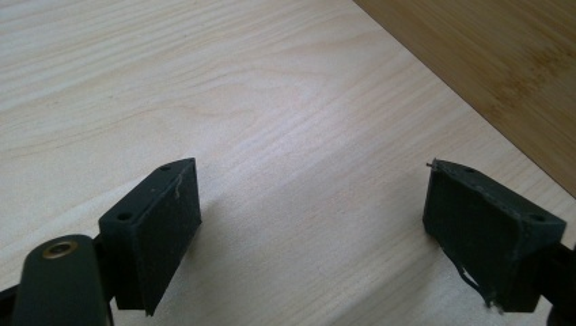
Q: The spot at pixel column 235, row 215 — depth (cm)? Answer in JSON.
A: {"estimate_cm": 10.3}
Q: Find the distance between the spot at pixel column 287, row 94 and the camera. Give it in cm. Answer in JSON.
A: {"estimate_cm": 12.9}
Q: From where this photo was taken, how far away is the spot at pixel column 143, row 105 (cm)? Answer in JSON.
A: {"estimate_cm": 12.6}
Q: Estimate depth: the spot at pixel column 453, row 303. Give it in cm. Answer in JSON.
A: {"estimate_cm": 8.9}
